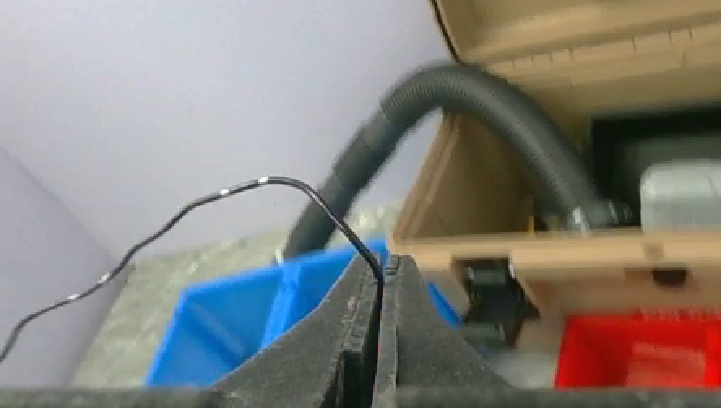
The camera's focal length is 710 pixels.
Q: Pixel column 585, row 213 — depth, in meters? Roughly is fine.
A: Around 0.57 m.
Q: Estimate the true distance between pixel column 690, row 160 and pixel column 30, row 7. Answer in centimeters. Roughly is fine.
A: approx 74 cm
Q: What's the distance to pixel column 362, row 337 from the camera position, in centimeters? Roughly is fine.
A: Somewhere near 10 cm.
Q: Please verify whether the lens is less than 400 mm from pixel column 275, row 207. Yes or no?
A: No
